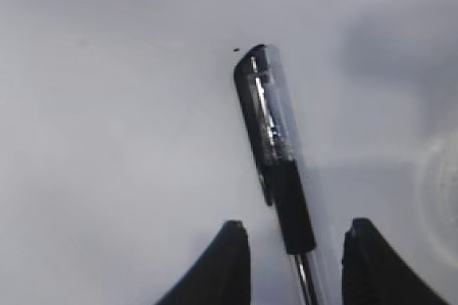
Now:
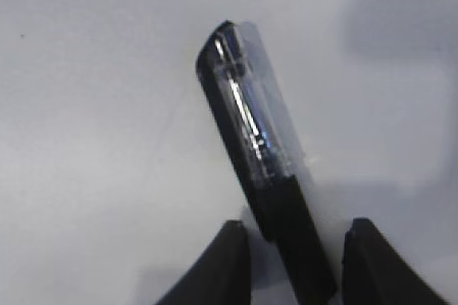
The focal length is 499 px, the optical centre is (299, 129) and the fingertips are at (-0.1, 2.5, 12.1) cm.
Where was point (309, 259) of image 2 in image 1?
[299, 221]
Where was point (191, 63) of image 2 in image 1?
[222, 73]
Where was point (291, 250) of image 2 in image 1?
[286, 213]
